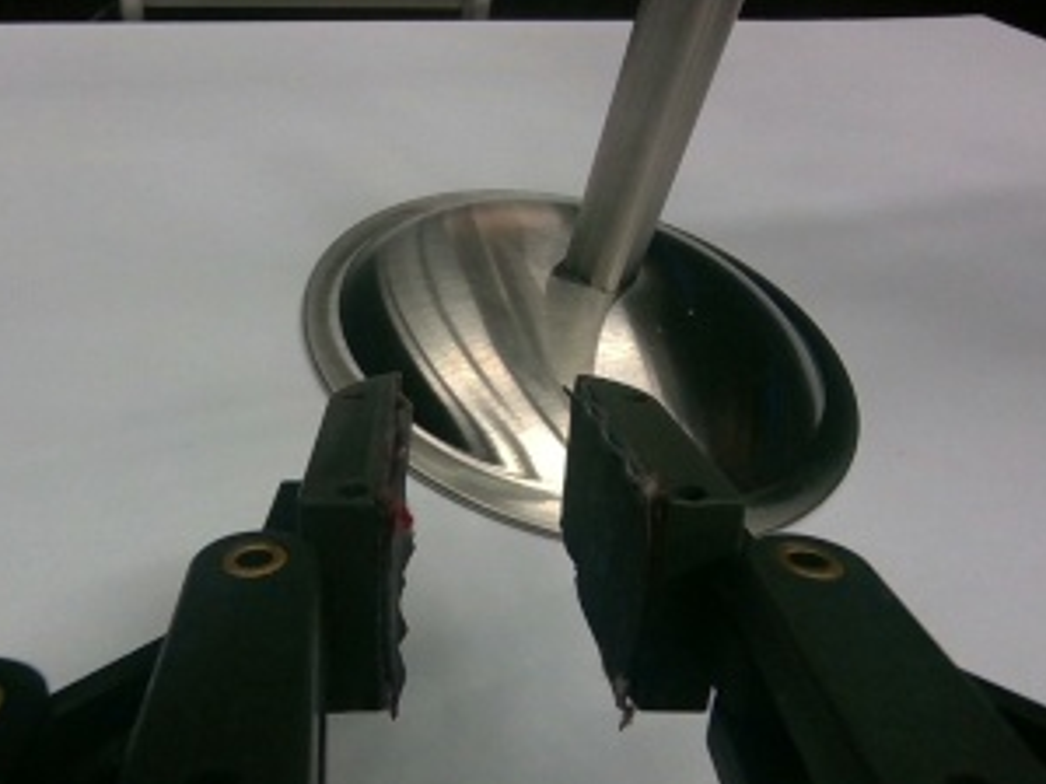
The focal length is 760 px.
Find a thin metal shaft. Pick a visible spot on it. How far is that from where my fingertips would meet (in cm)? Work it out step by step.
Where the fingertips would meet: pixel (484, 431), depth ≈ 11.2 cm
Thin metal shaft: pixel (666, 113), depth ≈ 15.9 cm
Ahead = object depth - fingertip depth = 15.9 - 11.2 = 4.7 cm
Right of the fingertips ≈ 4.3 cm
Down from the fingertips ≈ -6.6 cm
Distance = sqrt(ahead^2 + right^2 + down^2) = sqrt(4.7^2 + 4.3^2 + (-6.6)^2) = 9.2 cm
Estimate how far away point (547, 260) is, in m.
0.217
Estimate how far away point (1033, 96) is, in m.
0.432
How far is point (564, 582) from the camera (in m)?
0.148
